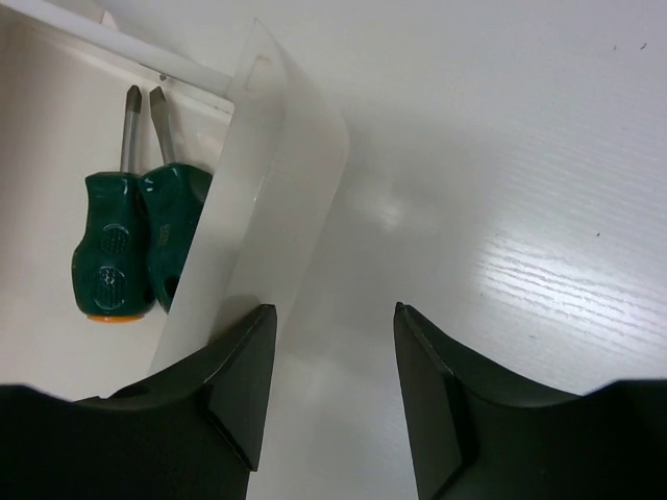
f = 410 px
From where this photo was taken, how far away is pixel 410,226?
A) 11.5 centimeters B) 23.5 centimeters C) 5.6 centimeters D) 2.8 centimeters
=> B) 23.5 centimeters
Estimate how far from the lens pixel 282,467 is.
A) 26.5 centimeters B) 50.2 centimeters C) 14.0 centimeters
=> A) 26.5 centimeters
pixel 215,389 or pixel 474,280 nearer to camera
A) pixel 215,389 B) pixel 474,280
=> A) pixel 215,389
depth from camera for pixel 347,201
A) 35.2 centimeters B) 24.3 centimeters
=> B) 24.3 centimeters
How far back from the lens is pixel 574,188?
A) 34.9 centimeters B) 21.2 centimeters
=> B) 21.2 centimeters
Tell me the distance from the viewpoint to pixel 482,268.
A) 22.6 centimeters B) 13.3 centimeters
=> A) 22.6 centimeters
